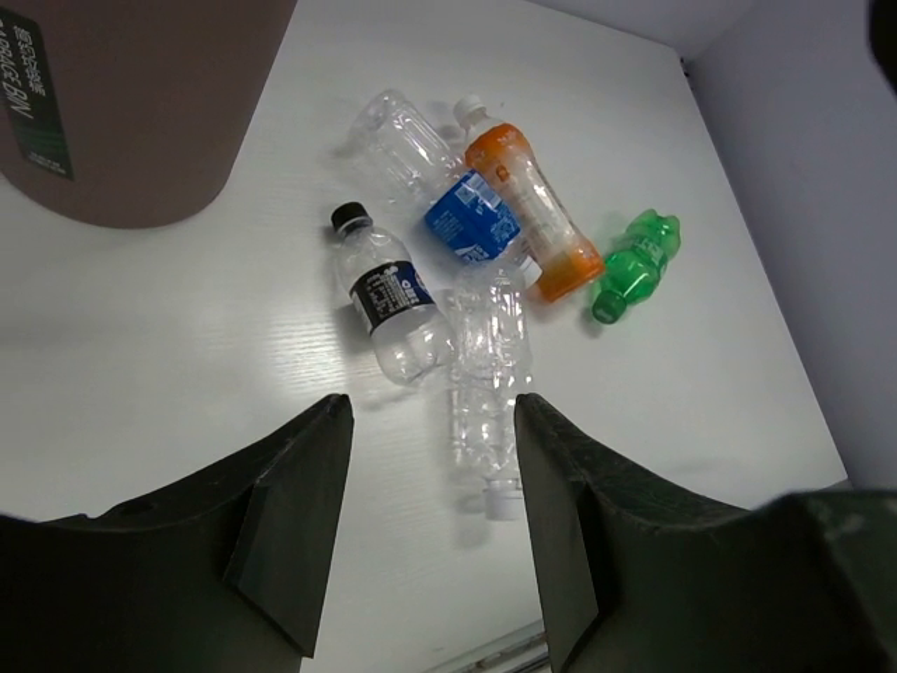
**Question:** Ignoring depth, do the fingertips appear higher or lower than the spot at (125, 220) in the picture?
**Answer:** The fingertips are lower in the picture.

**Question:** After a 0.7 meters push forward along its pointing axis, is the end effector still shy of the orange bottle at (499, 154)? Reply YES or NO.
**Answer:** NO

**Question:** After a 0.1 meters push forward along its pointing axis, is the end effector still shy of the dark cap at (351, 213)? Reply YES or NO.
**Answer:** YES

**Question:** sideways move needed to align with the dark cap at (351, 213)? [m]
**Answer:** For the dark cap at (351, 213): 0.074 meters left.

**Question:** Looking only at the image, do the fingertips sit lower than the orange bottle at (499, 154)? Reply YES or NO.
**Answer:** YES.

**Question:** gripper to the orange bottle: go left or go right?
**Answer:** Right, that's it.

